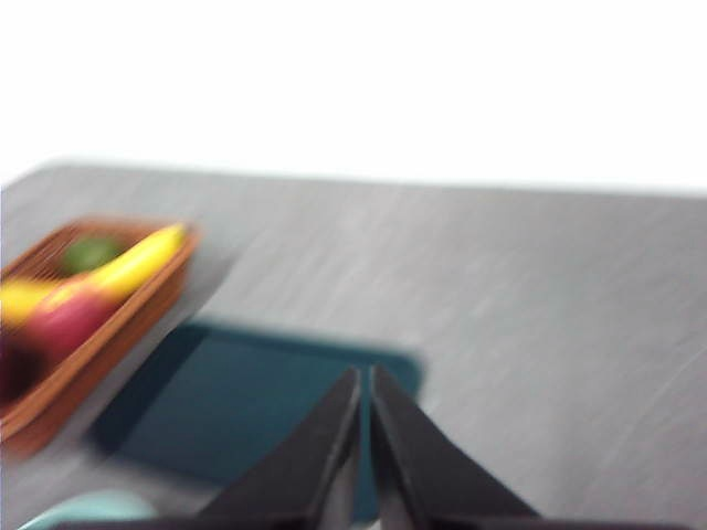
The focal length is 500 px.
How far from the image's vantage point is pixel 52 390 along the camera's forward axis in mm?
399

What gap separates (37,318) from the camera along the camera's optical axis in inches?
18.17

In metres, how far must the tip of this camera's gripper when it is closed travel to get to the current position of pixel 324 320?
0.409

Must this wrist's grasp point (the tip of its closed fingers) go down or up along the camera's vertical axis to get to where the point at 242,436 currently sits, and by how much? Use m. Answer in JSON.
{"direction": "down", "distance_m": 0.115}

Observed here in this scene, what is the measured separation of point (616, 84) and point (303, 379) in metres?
0.512

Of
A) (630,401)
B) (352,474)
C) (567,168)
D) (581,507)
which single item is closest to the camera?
(352,474)

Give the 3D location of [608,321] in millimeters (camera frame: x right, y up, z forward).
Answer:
(241, -57, 490)

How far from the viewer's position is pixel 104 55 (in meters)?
0.794

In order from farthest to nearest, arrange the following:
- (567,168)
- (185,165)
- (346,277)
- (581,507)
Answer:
(185,165) → (567,168) → (346,277) → (581,507)

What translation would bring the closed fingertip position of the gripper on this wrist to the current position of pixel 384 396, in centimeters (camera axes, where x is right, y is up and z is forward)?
(0.4, 0.2, -2.0)

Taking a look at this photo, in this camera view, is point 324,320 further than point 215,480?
Yes

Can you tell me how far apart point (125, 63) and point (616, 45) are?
27.78 inches

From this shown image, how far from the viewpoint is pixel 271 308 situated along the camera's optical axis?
553 mm

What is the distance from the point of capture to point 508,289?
0.543m

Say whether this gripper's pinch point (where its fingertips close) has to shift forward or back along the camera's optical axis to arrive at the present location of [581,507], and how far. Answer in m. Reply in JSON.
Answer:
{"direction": "forward", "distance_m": 0.224}

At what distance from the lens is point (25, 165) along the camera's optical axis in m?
0.941

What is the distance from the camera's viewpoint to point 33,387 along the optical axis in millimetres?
476

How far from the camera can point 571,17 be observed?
584 mm

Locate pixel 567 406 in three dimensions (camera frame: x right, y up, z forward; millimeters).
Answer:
(170, -119, 415)

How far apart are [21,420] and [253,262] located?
30.4 centimetres

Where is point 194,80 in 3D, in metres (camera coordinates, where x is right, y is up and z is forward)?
(-0.258, 0.284, 0.773)

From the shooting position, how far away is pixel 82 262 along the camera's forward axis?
1.867 feet

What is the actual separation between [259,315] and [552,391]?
0.305 metres

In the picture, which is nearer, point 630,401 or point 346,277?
point 630,401

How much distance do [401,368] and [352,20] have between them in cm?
46.4

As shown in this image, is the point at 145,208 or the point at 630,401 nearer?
the point at 630,401

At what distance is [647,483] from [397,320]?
25.3 cm
